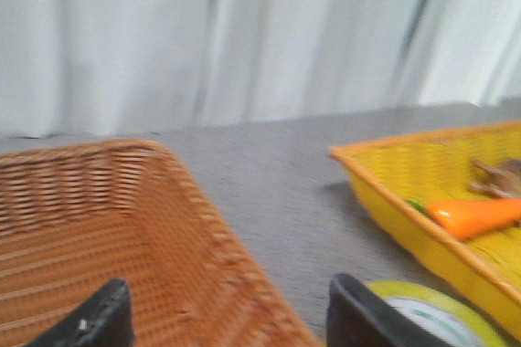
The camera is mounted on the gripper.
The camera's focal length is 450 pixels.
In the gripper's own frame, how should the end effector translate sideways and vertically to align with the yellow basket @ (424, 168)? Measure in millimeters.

Shift 218 millimeters right and 68 millimeters down.

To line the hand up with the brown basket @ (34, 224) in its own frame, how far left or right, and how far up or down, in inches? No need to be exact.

It's 6 inches left and 3 inches down in the gripper's frame.

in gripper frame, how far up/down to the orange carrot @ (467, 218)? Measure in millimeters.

Move 90 millimeters down.

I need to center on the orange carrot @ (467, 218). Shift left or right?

I'm going with right.

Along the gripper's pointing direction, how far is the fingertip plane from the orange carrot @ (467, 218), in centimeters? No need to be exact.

29 centimeters.

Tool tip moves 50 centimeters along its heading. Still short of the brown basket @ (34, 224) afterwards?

No.

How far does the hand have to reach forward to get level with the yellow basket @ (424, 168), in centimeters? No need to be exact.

About 37 centimeters along the axis.

